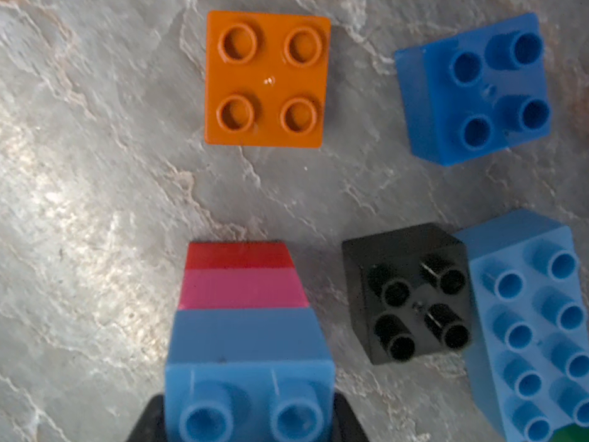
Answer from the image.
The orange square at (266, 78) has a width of 0.03 meters.
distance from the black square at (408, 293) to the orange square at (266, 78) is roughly 0.07 meters
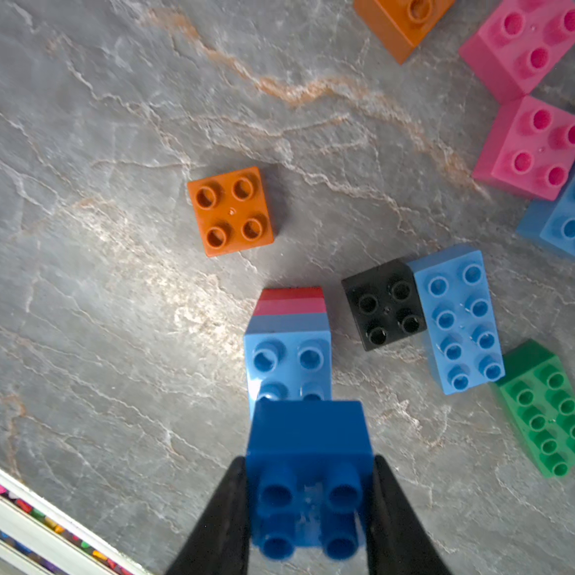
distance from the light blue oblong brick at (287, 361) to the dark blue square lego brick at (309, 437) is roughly 0.04 meters
